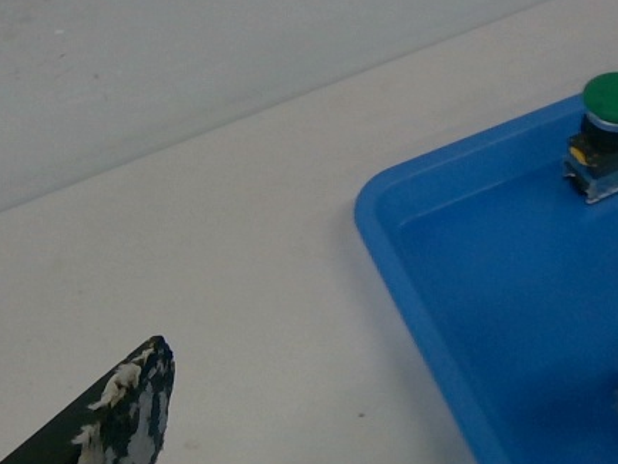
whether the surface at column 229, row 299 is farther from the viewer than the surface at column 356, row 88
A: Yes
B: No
B: No
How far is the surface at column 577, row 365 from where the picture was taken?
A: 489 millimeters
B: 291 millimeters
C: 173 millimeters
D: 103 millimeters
B: 291 millimeters
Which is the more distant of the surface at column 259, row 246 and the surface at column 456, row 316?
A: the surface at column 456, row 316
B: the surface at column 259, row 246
B: the surface at column 259, row 246
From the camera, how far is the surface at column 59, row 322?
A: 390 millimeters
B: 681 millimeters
A: 390 millimeters
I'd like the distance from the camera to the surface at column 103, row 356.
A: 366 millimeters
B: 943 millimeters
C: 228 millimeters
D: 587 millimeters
A: 366 millimeters
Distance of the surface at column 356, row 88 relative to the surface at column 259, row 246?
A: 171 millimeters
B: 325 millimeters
A: 171 millimeters
